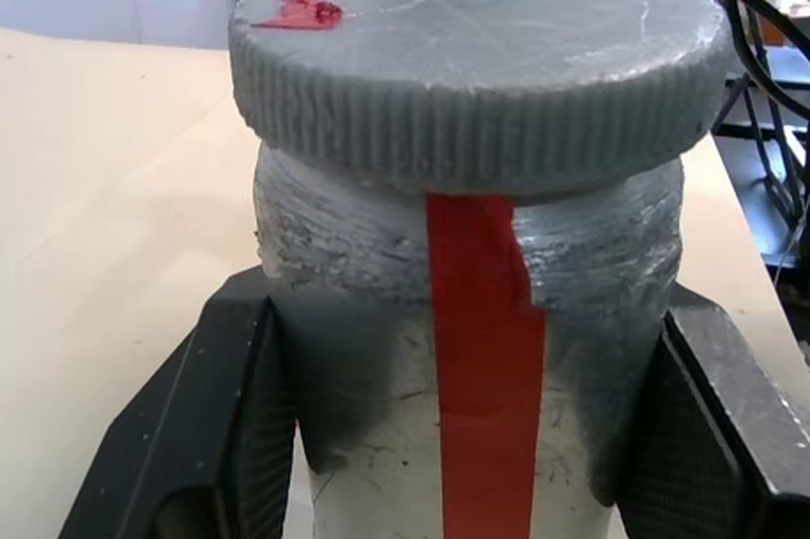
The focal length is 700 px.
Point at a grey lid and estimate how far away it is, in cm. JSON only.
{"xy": [469, 94], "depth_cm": 5.5}
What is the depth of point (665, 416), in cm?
7.1
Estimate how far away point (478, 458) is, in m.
0.07
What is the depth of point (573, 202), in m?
0.06
